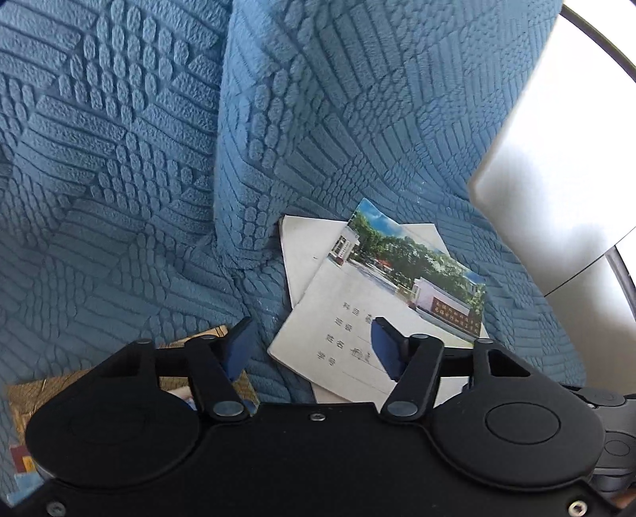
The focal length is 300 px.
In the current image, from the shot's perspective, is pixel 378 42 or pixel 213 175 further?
pixel 213 175

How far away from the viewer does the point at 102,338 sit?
0.523ft

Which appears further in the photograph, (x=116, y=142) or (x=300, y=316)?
(x=300, y=316)

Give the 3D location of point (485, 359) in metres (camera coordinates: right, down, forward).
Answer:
(0.053, 0.033, 0.078)

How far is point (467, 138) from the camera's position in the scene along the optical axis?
278mm

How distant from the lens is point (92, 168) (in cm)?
14.4

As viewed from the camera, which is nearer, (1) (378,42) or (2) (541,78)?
(1) (378,42)

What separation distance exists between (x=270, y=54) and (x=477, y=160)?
30.1 cm

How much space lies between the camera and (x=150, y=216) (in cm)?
19.2

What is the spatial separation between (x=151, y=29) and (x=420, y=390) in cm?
18.1

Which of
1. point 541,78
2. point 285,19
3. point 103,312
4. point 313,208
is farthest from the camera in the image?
point 541,78

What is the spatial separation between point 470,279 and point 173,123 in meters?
0.306

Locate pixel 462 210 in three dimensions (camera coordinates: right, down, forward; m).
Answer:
(0.190, -0.056, 0.351)

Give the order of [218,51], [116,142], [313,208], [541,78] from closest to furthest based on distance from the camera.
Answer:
[218,51], [116,142], [313,208], [541,78]

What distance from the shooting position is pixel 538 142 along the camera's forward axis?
0.340 m

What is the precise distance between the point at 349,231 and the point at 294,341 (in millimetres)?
116

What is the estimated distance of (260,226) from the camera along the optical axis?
20.3 centimetres

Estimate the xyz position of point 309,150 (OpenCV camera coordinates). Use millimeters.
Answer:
(-4, -67, 185)

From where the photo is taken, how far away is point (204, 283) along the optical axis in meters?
0.208

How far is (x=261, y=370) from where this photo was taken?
189 millimetres

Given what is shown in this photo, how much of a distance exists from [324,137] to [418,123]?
0.095 meters

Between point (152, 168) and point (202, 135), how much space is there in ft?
0.131

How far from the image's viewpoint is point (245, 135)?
0.141 metres
